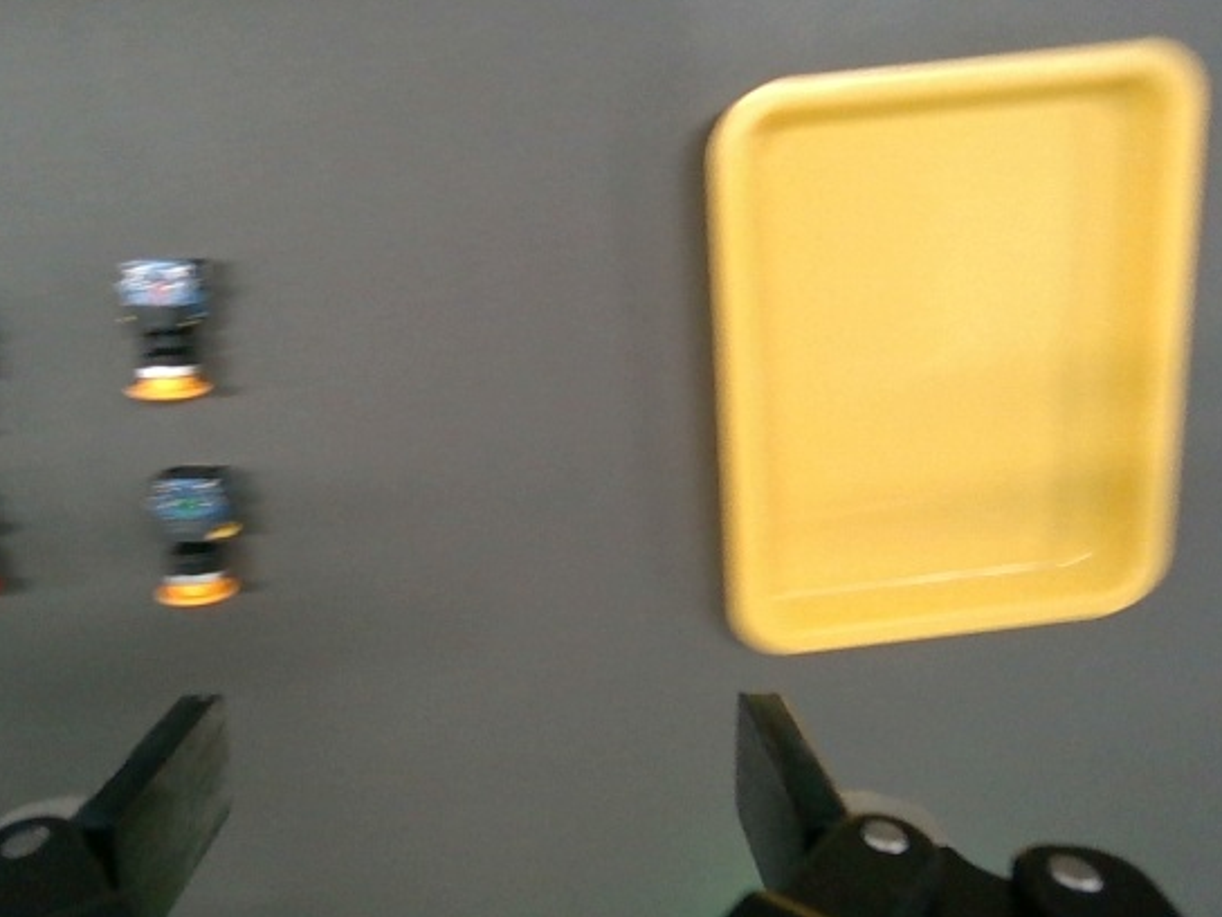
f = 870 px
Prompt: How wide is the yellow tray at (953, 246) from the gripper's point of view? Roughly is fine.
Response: 27cm

